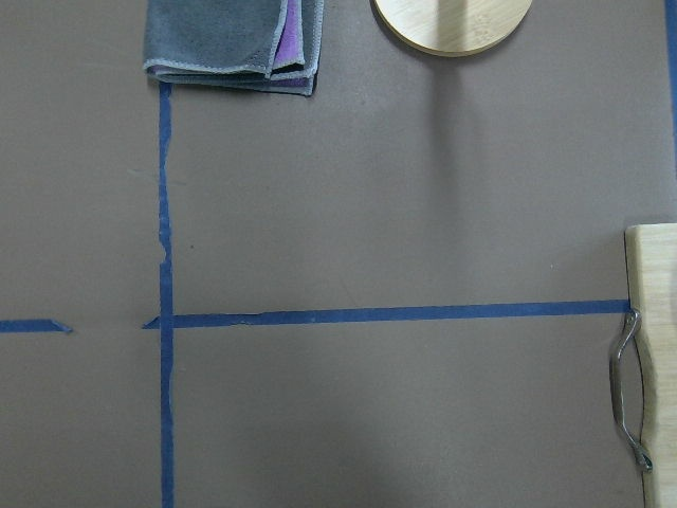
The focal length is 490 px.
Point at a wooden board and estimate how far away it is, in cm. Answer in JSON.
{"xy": [440, 26], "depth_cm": 37.4}
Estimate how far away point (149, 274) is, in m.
0.380
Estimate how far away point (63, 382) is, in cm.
37.7
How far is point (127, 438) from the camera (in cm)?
37.4
